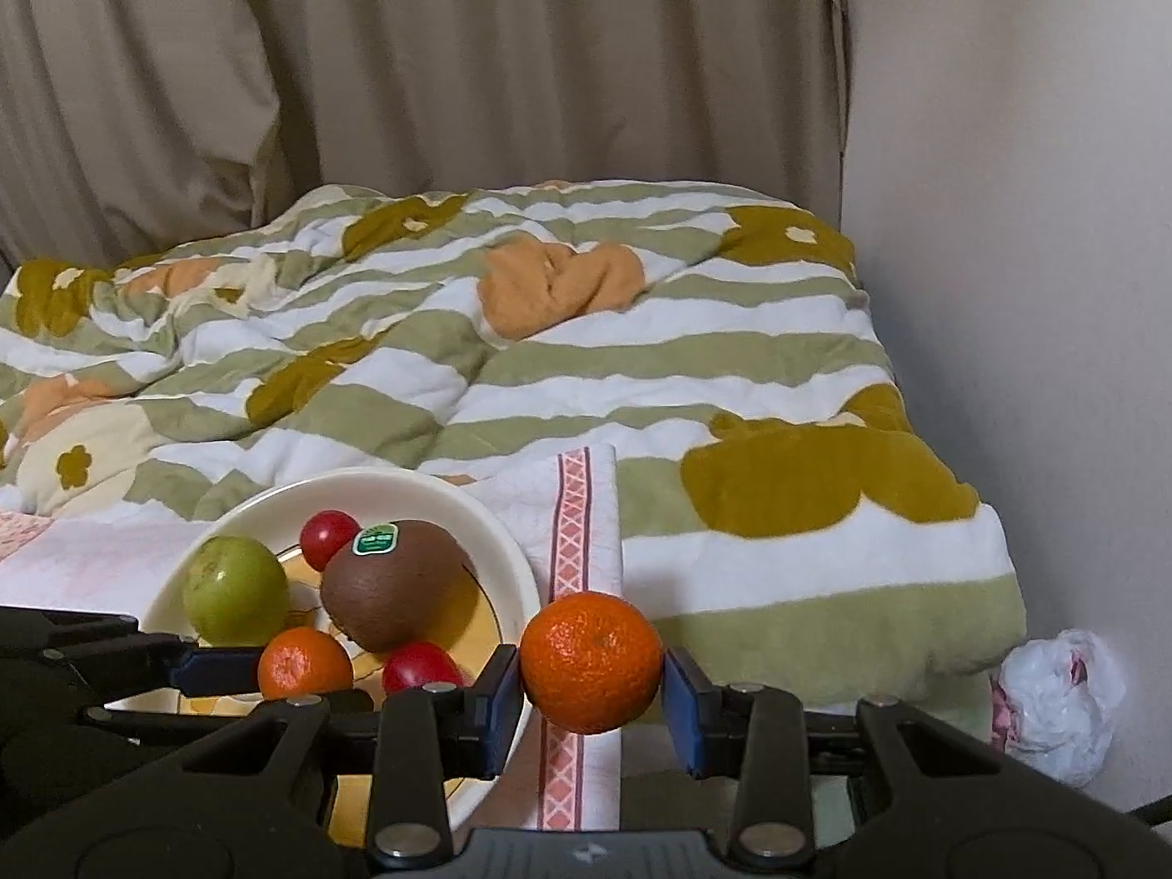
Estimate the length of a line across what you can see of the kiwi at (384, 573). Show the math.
Physical size ≈ 4.6 cm
Endpoints: (349, 544), (436, 616)
Apparent size = √((436 - 349)² + (616 - 544)²) = 113 px
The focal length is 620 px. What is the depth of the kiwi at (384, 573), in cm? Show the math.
Distance from the camera = focal length × physical size / apparent size = 620 × 4.6 / 113 = 25.2 cm
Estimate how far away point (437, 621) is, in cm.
25.0
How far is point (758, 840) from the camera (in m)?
0.057
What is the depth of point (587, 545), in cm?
29.0
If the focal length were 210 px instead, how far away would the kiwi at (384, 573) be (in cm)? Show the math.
Distance from the camera = focal length × physical size / apparent size = 210 × 4.6 / 113 = 8.5 cm
